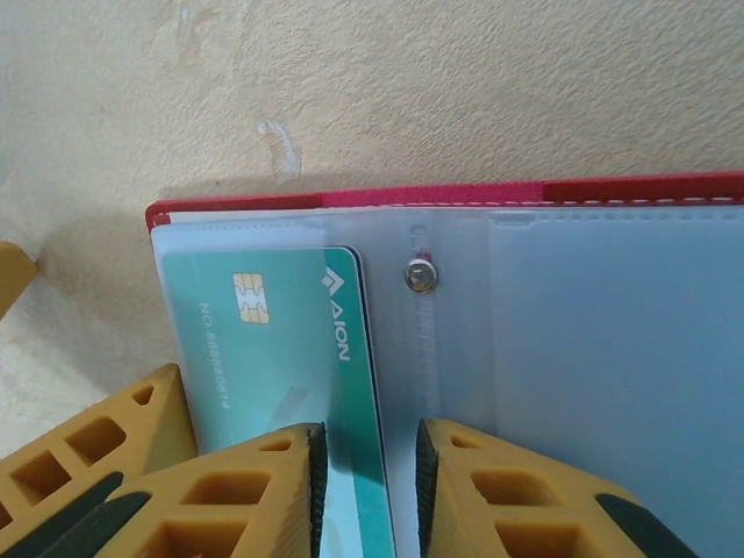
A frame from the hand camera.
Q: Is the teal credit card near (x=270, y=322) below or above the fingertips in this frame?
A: above
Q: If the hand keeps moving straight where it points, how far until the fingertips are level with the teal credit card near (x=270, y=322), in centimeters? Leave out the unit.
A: 1.4
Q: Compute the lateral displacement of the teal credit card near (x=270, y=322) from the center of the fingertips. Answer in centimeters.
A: left: 2.2
